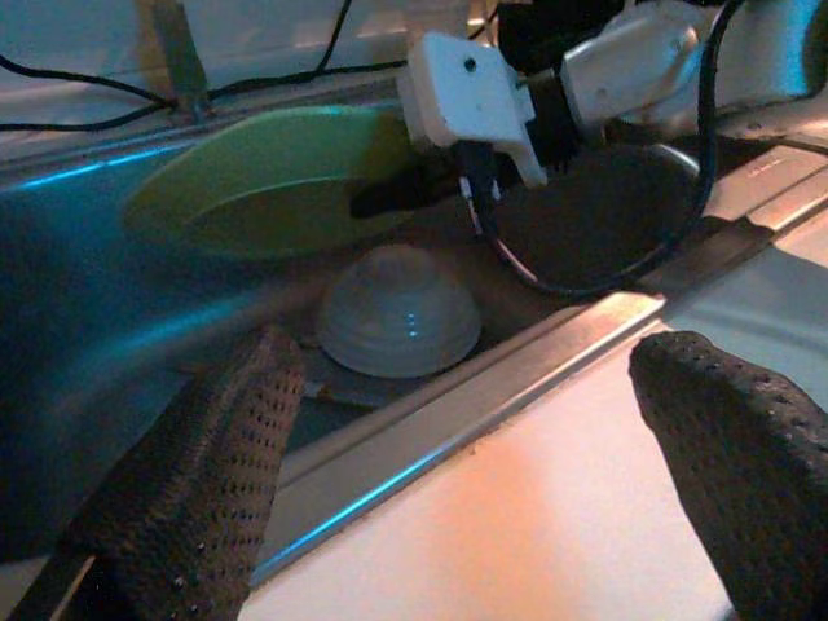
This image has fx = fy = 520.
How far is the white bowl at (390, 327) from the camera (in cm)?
46.6
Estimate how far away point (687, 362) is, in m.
0.09
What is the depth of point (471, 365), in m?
0.19
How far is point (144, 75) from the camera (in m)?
0.46
